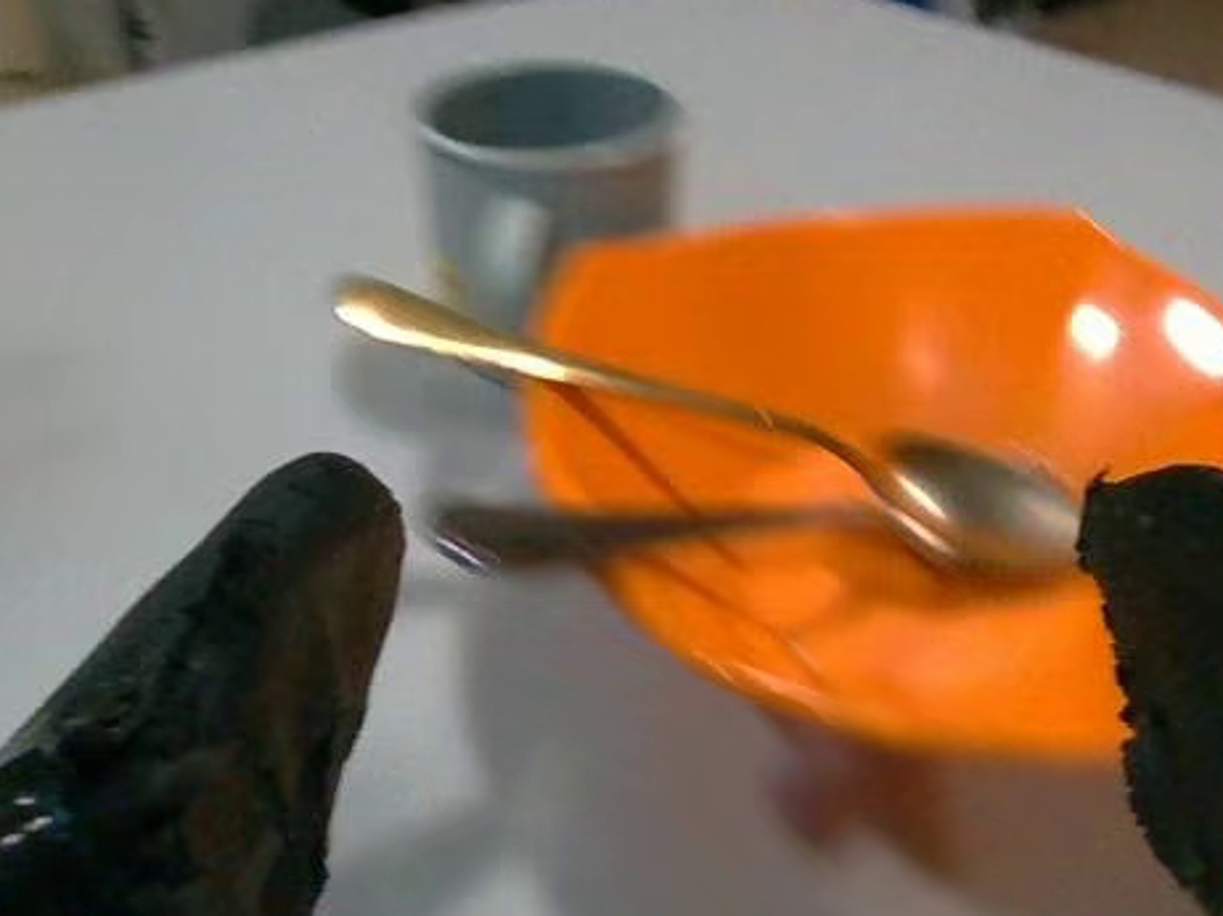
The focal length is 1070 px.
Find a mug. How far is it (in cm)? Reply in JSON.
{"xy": [543, 181], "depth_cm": 28.5}
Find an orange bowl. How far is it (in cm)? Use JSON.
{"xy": [1001, 326], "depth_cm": 29.6}
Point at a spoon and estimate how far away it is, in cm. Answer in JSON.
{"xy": [991, 512], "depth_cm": 25.6}
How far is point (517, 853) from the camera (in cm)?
21.4
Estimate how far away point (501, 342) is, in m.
0.24
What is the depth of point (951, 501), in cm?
25.7
